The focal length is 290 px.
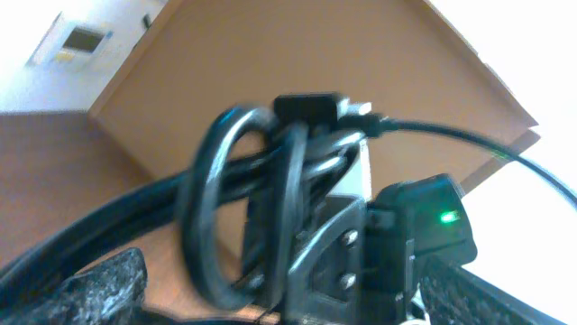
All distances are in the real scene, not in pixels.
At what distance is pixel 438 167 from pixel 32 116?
3.162ft

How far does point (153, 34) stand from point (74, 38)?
0.218 metres

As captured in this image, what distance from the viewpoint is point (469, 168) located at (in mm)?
713

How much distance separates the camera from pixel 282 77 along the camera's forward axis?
749 mm

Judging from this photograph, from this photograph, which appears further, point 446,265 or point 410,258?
point 410,258

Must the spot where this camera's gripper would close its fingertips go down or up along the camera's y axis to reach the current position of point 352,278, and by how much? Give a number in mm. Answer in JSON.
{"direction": "down", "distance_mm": 24}

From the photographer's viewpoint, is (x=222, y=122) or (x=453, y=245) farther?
(x=453, y=245)

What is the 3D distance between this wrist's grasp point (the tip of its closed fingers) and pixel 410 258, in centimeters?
10.4

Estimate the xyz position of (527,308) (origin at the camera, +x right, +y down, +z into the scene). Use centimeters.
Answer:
(5.1, 3.1, 6.2)

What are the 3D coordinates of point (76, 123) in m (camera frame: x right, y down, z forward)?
(-0.553, -0.103, 0.753)

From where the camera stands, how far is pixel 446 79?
2.261 feet

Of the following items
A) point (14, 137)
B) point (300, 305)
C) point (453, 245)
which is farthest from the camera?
point (14, 137)

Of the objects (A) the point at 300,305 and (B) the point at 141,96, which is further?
(B) the point at 141,96

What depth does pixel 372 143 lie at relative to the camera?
29.10 inches

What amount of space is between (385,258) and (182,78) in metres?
0.762

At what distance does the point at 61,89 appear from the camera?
686mm

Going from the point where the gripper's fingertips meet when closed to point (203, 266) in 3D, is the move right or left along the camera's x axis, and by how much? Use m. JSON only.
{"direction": "left", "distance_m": 0.017}

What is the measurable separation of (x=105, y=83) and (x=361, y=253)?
2.880 feet

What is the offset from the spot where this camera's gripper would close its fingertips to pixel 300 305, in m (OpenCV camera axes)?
(0.005, 0.018, 0.010)

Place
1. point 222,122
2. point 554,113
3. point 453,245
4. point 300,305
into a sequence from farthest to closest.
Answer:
point 554,113, point 453,245, point 300,305, point 222,122

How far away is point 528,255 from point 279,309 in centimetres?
101.6

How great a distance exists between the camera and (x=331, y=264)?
14.4 cm

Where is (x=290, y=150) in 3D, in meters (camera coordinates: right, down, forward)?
(0.000, -0.003, 0.076)

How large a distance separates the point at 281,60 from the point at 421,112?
1.211 feet

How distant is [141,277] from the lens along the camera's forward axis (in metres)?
0.090

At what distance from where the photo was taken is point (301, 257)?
0.339 ft

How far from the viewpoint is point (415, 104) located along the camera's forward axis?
70.9 centimetres
